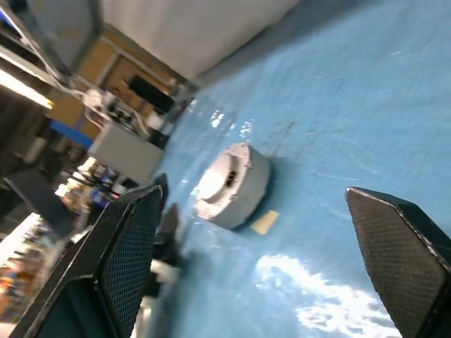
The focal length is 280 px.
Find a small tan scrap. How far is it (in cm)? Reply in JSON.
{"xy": [265, 222], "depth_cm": 25.7}
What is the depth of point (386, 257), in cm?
7.8
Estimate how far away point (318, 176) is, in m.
0.23
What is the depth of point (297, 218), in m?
0.23
